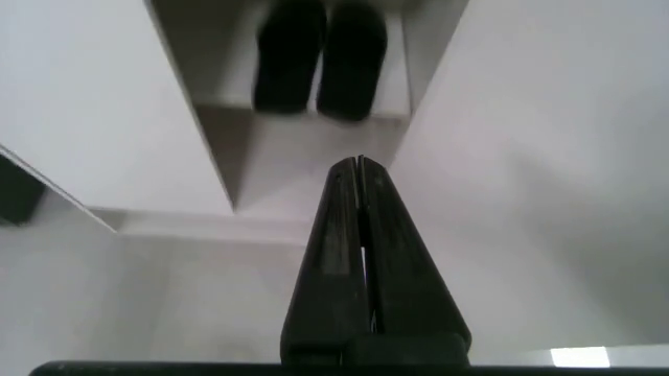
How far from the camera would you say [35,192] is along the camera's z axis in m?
0.71

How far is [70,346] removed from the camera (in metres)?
0.60

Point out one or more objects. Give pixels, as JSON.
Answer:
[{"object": "black slippers", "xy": [350, 65]}]
